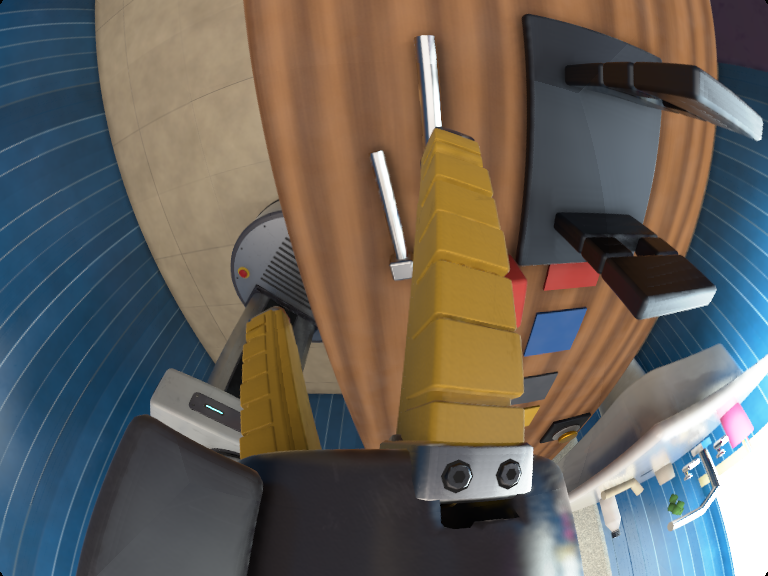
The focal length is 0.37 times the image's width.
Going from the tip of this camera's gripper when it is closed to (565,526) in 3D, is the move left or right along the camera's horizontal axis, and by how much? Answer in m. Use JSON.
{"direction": "right", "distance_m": 0.026}

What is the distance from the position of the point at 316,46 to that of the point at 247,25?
0.069 m

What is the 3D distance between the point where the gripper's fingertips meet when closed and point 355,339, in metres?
0.206

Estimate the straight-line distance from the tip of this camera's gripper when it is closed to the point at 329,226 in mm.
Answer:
135

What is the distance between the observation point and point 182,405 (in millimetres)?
345

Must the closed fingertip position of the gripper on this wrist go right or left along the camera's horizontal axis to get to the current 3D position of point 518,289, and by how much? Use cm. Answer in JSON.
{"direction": "right", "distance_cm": 11.0}

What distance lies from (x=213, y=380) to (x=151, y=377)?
0.884m

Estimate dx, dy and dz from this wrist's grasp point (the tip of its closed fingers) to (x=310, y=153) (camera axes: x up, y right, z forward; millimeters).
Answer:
(111, -65, 71)

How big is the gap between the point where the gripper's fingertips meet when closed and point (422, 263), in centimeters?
7.9

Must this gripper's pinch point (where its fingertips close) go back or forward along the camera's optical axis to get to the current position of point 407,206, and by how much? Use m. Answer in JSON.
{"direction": "forward", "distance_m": 0.097}

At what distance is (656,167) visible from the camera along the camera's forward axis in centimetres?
18.9

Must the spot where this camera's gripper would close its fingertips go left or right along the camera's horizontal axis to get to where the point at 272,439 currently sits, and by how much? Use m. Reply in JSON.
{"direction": "left", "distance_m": 0.041}

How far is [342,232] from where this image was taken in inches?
10.01

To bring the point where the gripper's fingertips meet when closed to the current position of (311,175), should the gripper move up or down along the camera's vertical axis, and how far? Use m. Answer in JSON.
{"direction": "up", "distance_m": 0.095}

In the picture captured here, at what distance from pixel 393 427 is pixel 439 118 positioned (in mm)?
468

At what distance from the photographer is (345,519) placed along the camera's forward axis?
0.028 metres

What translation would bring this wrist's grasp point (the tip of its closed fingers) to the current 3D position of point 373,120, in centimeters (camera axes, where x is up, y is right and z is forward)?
(13.1, -1.3, 5.5)

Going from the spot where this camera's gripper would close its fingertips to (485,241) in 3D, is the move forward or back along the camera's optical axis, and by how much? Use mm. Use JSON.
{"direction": "back", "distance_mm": 83}

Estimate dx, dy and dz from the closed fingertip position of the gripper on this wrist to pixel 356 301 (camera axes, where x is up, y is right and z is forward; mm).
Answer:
(-13, -34, 159)

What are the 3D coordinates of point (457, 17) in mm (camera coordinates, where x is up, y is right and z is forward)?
(202, 55, 142)
